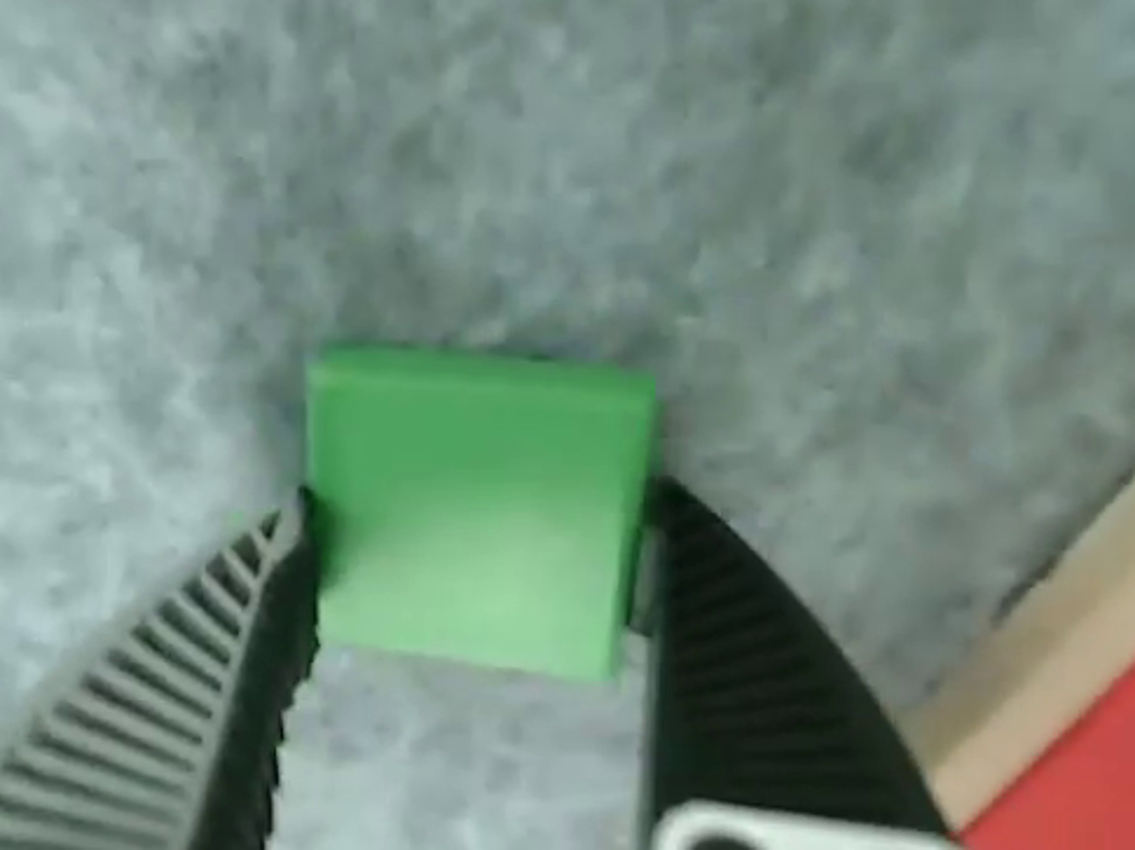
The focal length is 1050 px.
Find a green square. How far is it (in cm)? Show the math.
Pixel: (473, 481)
Edges: (311, 488), (637, 528)
Apparent size = √((637 − 311)² + (528 − 488)²) = 328 px
Physical size ≈ 3.5 cm
Distance from the camera = focal length × physical size ÷ apparent size = 1050 × 3.5 ÷ 328 = 11.2 cm
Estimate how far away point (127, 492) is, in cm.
11.9
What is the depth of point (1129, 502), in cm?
11.9
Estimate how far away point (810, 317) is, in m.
0.113
